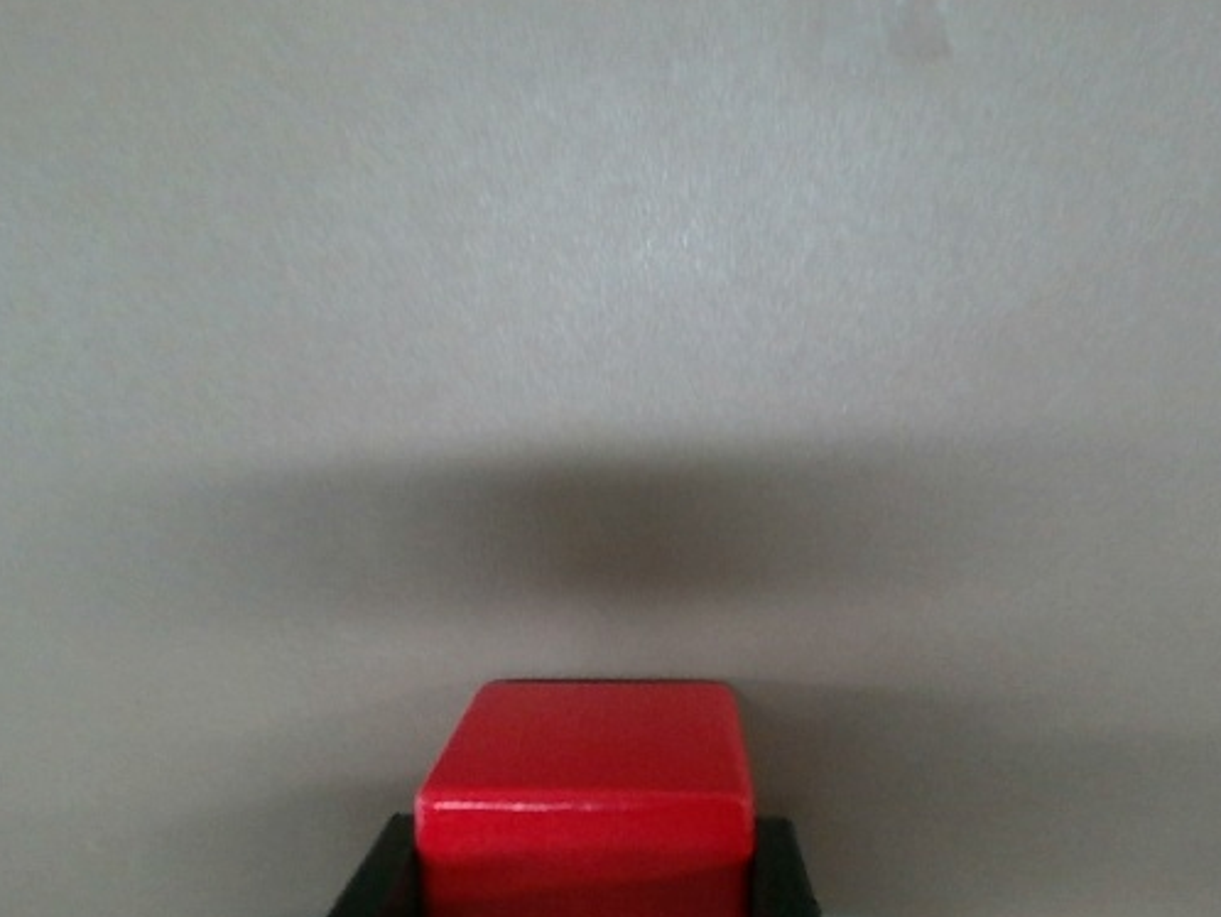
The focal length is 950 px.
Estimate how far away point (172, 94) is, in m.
0.166
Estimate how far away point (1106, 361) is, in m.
0.171
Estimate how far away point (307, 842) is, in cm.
18.8
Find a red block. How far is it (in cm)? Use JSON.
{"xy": [582, 805], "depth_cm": 13.9}
